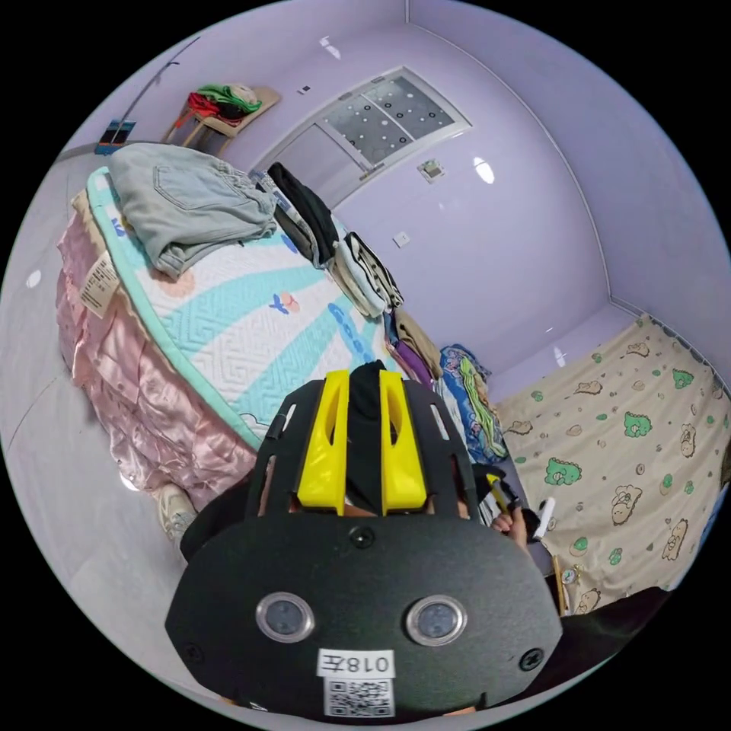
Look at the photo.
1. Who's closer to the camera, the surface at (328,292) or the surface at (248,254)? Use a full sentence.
Between the surface at (328,292) and the surface at (248,254), the lens is nearest to the surface at (248,254).
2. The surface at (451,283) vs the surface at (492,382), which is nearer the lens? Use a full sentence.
The nearer to the camera, of the surface at (451,283) and the surface at (492,382), is the surface at (451,283).
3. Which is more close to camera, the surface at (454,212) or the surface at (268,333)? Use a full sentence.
Between the surface at (454,212) and the surface at (268,333), the lens is nearest to the surface at (268,333).
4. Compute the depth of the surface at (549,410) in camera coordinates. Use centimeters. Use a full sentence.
The range from the camera to the surface at (549,410) is 141 centimetres.
